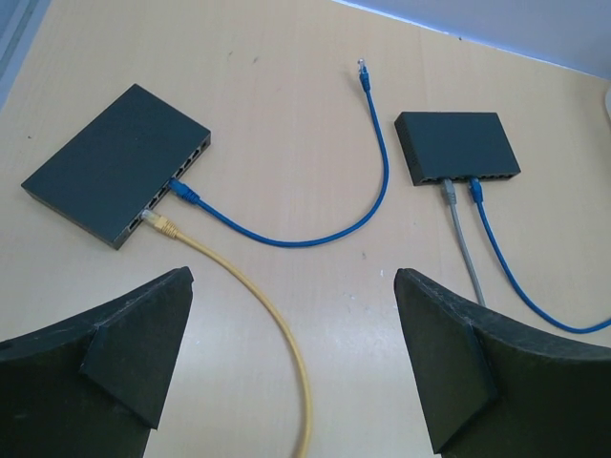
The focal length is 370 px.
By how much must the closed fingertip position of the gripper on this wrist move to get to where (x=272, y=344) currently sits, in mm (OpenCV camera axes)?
(-29, 93, 218)

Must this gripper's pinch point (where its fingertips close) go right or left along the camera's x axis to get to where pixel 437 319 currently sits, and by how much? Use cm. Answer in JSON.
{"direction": "right", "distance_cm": 4.2}

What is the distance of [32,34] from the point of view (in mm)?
423

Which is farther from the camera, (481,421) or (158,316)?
(158,316)

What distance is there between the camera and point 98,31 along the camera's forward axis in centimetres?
44.6

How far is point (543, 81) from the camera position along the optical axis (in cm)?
63.3

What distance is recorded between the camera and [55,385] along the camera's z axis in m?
0.071

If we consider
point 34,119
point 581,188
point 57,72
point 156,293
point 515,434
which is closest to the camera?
point 515,434

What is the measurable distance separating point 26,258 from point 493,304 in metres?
0.498

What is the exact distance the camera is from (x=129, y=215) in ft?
1.163

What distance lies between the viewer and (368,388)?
1.232ft

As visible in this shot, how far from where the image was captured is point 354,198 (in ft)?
1.478

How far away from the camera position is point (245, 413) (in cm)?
34.0

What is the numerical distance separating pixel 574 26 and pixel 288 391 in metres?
0.714

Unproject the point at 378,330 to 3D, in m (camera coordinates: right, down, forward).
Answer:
(0.075, 0.103, 0.400)

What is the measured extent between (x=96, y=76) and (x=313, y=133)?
0.259m

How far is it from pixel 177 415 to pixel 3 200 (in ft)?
0.856

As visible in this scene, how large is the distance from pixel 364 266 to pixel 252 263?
0.126 m

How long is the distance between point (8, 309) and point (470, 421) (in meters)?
0.383

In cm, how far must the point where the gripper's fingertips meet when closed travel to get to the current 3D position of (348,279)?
26.9

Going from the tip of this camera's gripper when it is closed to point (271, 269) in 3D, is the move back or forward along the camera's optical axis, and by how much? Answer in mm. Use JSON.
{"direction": "forward", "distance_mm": 245}

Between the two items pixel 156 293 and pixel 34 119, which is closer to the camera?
pixel 156 293

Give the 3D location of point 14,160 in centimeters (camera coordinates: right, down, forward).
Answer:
(-29.2, -7.3, 36.8)

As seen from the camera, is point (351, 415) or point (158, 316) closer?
point (158, 316)

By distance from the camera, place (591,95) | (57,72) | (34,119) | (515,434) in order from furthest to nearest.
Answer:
(591,95) → (57,72) → (34,119) → (515,434)

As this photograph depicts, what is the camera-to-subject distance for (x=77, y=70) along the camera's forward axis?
420 mm

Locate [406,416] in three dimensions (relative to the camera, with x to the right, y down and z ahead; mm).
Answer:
(99, 184, 375)
